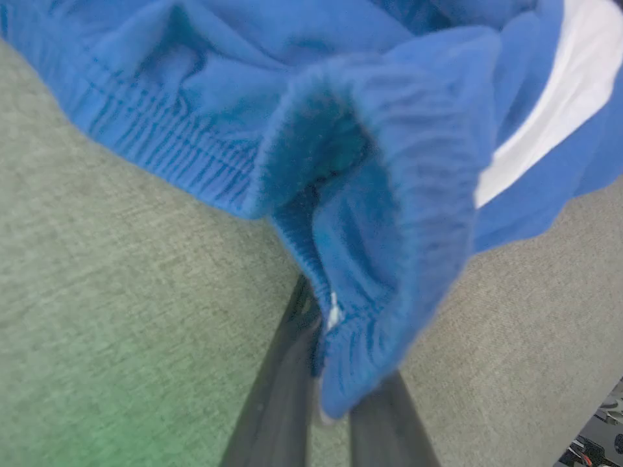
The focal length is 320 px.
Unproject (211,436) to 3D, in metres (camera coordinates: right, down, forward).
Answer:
(-0.026, 0.053, 0.086)

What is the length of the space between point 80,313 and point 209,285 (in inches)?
1.20

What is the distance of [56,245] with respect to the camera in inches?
3.28

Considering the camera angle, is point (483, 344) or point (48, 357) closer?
point (48, 357)

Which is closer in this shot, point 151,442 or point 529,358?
point 151,442

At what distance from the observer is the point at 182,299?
8.8 cm

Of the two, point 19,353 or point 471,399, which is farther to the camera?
point 471,399

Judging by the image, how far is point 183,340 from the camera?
0.087m

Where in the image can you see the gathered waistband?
(382,194)

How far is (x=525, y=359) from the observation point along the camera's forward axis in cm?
12.1

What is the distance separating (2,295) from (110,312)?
0.95 inches

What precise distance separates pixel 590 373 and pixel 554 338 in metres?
0.029

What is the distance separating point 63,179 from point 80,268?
2.3 cm

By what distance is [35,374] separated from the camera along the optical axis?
7.9cm

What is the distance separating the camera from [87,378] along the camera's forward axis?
0.081 metres

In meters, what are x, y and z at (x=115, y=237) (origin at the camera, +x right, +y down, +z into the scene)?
(-0.050, 0.001, 0.086)

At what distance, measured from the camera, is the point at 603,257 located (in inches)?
5.58

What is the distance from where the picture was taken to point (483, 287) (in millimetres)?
120
